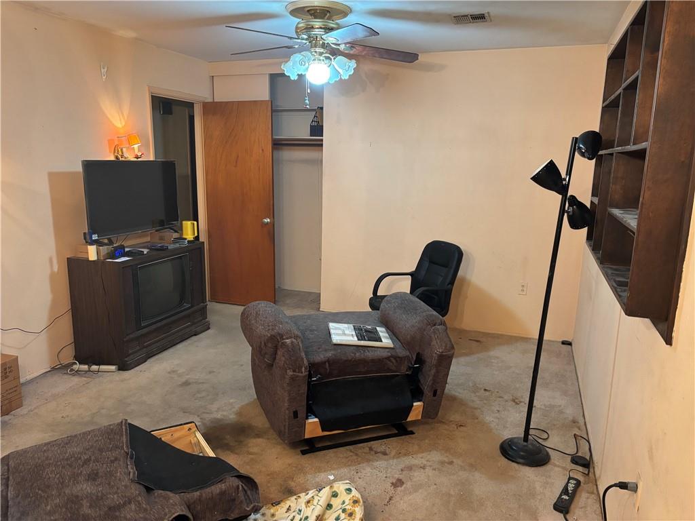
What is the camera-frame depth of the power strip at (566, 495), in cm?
238.8
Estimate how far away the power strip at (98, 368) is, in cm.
369.4
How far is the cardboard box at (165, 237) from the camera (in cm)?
447.6
